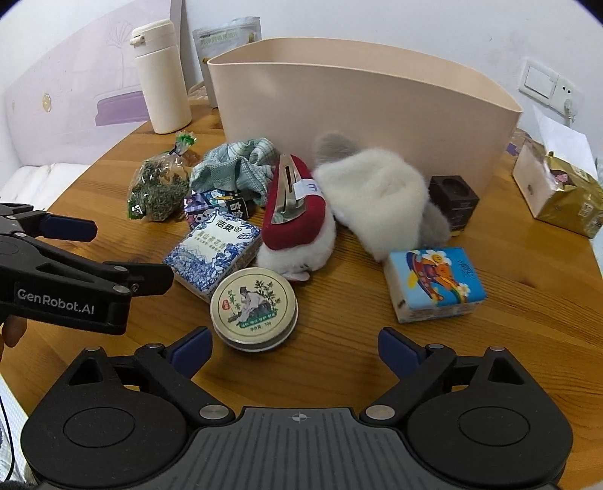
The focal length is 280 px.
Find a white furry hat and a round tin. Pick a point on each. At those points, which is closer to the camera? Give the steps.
White furry hat: at (381, 192), depth ≈ 19.9 cm
Round tin: at (253, 308), depth ≈ 16.4 cm
Comparison: 16.4 < 19.9
Closer to the camera: round tin
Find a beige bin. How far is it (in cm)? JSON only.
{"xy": [377, 112], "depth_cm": 18.7}
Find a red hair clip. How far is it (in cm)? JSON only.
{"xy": [292, 203], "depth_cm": 19.1}
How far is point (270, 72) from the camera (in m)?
0.182
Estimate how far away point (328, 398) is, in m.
0.150
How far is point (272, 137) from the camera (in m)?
0.239
